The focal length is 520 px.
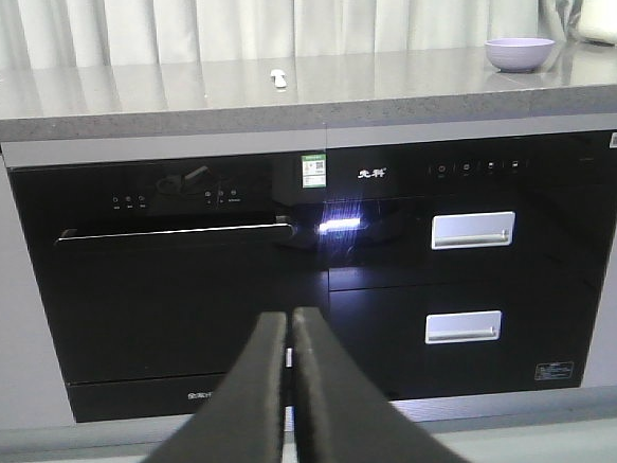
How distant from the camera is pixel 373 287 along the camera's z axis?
1.117 metres

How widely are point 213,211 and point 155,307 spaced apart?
0.812 ft

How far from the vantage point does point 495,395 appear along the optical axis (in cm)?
128.7

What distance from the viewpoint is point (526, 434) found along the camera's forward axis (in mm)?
1303

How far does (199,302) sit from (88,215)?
0.281 metres

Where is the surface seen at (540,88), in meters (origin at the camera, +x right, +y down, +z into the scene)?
(0.412, -0.256, 0.955)

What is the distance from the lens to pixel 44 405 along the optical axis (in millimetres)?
1164

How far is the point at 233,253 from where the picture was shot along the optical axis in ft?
3.427

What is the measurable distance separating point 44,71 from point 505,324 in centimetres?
132.6

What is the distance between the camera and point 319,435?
75 mm

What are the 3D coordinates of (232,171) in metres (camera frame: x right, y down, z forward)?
(-0.143, -0.113, 0.976)

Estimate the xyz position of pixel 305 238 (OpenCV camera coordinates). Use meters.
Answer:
(-0.006, 0.015, 1.050)

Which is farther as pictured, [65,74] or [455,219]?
[65,74]

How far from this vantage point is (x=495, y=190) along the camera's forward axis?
104.3 cm

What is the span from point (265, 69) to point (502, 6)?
72.4 cm

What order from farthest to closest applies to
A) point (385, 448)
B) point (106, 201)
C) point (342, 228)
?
point (342, 228)
point (106, 201)
point (385, 448)

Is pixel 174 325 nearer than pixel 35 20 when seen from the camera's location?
Yes

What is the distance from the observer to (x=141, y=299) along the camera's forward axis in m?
1.067

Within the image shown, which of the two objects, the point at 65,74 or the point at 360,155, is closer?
the point at 360,155

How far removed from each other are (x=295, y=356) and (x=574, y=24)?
1.700m

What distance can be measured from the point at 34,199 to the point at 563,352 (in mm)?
1167

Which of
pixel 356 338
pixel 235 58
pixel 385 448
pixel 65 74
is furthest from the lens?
pixel 235 58

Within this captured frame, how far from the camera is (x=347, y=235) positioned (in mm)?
1058
